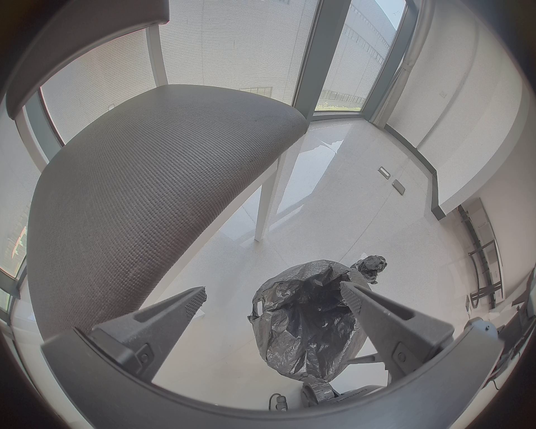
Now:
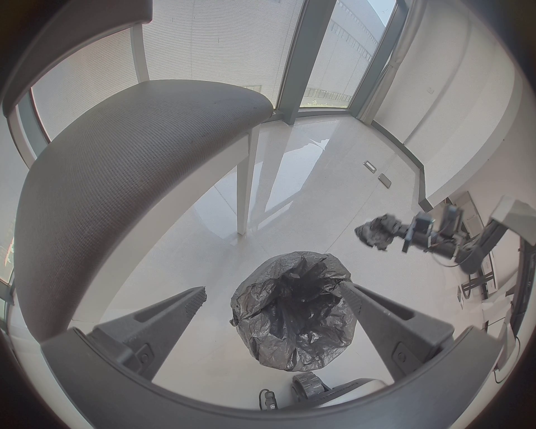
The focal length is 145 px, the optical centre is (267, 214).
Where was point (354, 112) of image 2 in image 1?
[367, 116]
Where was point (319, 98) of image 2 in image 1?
[330, 100]
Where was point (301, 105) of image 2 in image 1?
[316, 108]
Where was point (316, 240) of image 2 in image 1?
[331, 247]
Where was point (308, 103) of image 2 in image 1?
[319, 105]
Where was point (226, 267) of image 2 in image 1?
[242, 273]
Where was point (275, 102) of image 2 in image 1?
[290, 105]
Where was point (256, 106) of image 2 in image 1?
[294, 124]
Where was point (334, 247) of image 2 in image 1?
[349, 255]
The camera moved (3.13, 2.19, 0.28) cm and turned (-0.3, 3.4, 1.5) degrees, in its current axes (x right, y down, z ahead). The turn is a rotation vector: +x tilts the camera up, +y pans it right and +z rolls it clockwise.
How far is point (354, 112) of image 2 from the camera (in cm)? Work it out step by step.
Match in image 1: (367, 116)
Lens distortion: too large to triangulate
Depth by eye ≈ 165.7 cm
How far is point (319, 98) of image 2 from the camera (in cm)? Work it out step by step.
Match in image 1: (330, 100)
Lens distortion: too large to triangulate
Depth by eye ≈ 120.7 cm
